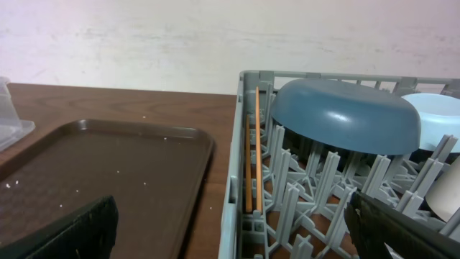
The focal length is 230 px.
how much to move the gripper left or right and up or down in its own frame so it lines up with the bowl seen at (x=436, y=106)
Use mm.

302 mm to the right; 40 mm down.

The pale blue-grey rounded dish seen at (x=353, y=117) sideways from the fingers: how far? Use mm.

139 mm to the right.

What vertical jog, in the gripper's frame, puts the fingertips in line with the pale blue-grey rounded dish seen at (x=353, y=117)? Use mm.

25 mm down.

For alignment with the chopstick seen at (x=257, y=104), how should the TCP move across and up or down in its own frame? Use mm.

48 mm to the right; 56 mm down.

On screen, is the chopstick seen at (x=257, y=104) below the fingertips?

No.

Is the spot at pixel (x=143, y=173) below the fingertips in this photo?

No.

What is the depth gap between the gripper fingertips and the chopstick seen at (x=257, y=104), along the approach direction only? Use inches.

12.0 in.

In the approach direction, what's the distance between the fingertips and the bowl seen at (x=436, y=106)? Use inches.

9.8 in.

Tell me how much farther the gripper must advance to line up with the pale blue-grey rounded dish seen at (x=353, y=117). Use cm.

16.9 cm.

